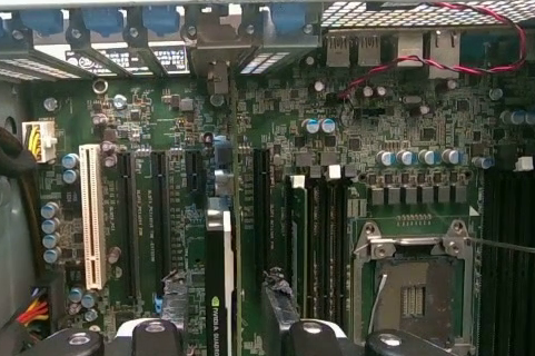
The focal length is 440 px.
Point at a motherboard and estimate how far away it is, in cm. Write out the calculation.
Pixel: (187, 195)
Endpoints: (44, 261), (501, 204)
Size in pixels = √((501 − 44)² + (261 − 204)²) = 461 px
True size ≈ 28.4 cm
Depth = focal length × true size / size in pixels = 440 × 28.4 / 461 = 27.1 cm
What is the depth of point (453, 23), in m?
0.227
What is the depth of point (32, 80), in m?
0.254
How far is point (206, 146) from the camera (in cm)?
26.6
